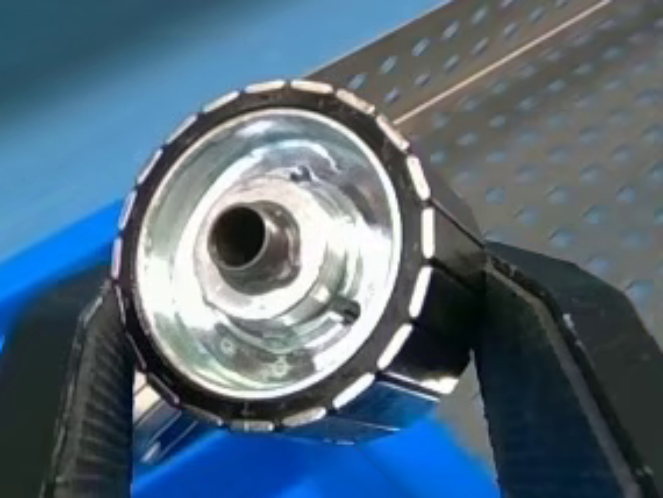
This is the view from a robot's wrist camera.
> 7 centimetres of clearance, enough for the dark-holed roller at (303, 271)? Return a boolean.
true
